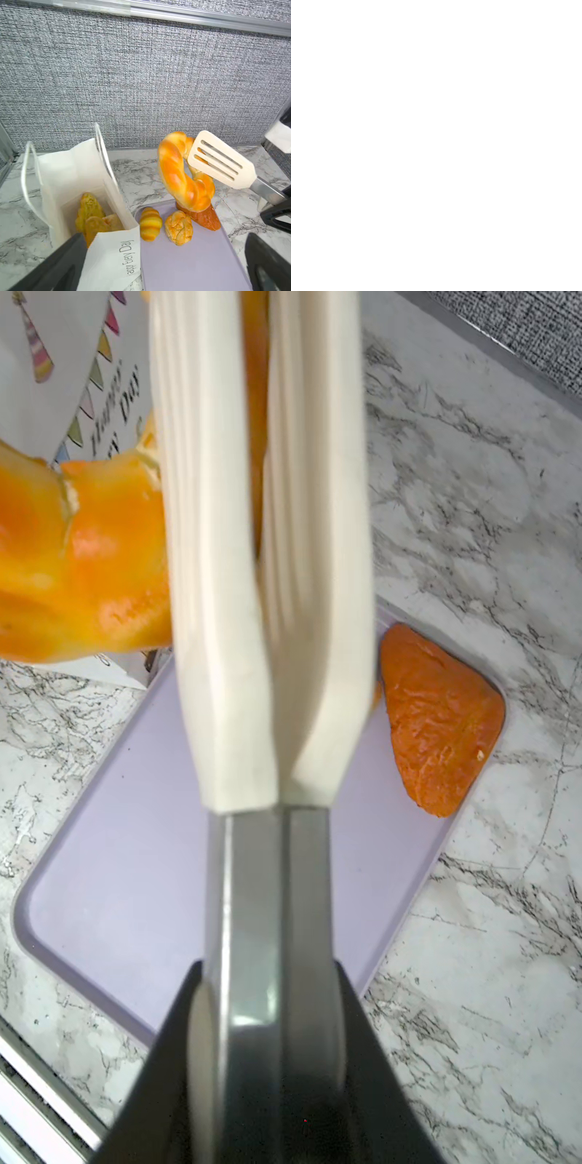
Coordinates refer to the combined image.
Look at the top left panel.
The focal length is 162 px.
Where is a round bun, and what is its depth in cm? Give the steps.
Pixel: (178, 227)
Opposite edges: (166, 234), (192, 220)
Apparent size = sqrt((192 - 166)^2 + (234 - 220)^2) = 30 px
Actual size ≈ 8.2 cm
Distance = focal length * actual size / apparent size = 162 * 8.2 / 30 = 44.3 cm
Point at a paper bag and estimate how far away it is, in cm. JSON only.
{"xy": [72, 171], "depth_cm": 36.1}
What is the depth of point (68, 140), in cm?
68.8
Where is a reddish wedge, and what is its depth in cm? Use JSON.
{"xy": [205, 217], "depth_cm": 49.7}
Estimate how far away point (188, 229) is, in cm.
45.9
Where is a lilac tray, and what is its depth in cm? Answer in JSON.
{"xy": [188, 267], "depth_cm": 43.2}
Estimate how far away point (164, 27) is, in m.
0.496
